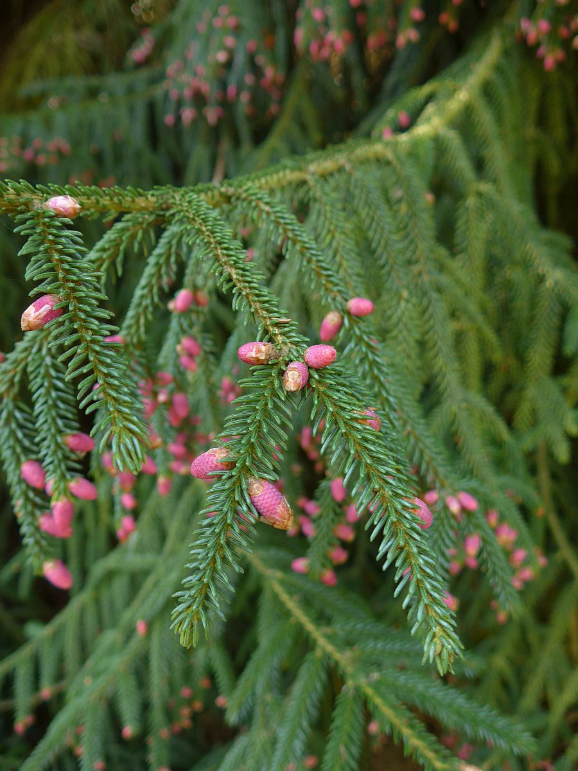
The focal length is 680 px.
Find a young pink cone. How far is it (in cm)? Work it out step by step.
Position in the image: (270, 504)
Edge pixels: (249, 478), (289, 528)
Span in the image = sqrt((289 - 249)^2 + (528 - 478)^2) = 64 px
Physical span: about 1.7 cm
Depth = focal length * physical span / span in the image = 680 * 1.7 / 64 = 18.1 cm
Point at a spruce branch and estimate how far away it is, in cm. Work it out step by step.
Position in the image: (85, 334)
Edge pixels: (37, 211), (136, 470)
Span in the image = sqrt((136 - 37)^2 + (470 - 211)^2) = 277 px
Physical span: about 7.7 cm
Depth = focal length * physical span / span in the image = 680 * 7.7 / 277 = 18.9 cm
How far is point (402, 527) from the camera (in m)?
0.18
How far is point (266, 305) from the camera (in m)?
0.20
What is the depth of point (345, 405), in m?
0.19
